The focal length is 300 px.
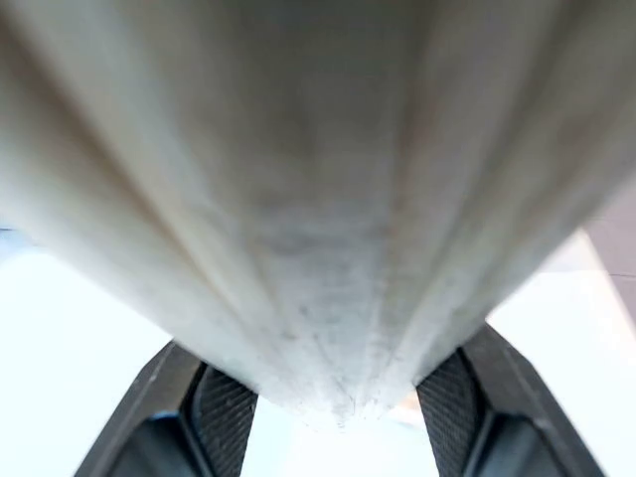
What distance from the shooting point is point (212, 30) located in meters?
0.030

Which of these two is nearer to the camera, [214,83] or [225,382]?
[214,83]

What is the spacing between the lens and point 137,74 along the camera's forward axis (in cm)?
3.3

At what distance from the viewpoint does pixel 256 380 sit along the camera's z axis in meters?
0.073

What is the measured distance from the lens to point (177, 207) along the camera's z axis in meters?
0.042

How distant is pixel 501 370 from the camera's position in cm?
5.7

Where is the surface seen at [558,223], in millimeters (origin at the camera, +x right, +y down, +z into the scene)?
(37, -5, 48)

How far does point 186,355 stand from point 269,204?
4.2 cm

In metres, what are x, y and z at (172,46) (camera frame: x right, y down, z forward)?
(-0.016, -0.022, 0.031)

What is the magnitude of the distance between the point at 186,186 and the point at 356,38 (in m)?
0.026

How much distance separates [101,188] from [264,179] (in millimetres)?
22

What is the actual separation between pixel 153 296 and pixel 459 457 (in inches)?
2.73

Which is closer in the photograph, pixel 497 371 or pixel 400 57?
pixel 400 57

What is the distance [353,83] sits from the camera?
0.033m

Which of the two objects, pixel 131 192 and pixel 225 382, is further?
pixel 225 382

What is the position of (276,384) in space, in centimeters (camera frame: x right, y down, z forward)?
(-1.2, 3.1, 7.4)

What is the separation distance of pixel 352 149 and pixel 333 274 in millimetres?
20

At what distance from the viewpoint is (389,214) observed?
41 millimetres

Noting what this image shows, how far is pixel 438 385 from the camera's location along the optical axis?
0.231ft

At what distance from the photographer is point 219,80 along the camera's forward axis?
0.107ft

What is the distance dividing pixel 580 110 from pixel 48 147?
2.57 inches
